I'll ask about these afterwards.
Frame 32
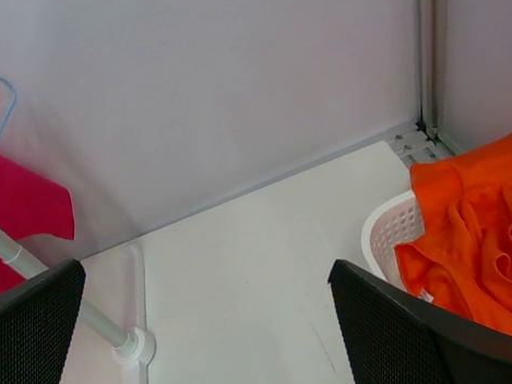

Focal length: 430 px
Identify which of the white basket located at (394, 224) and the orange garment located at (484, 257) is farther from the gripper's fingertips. the white basket
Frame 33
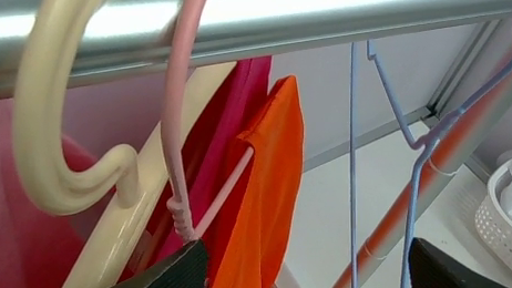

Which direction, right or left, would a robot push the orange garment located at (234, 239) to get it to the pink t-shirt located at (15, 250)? left
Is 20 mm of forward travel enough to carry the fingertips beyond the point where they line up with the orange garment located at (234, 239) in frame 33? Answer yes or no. no
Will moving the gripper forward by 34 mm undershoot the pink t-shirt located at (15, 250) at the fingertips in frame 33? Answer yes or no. yes
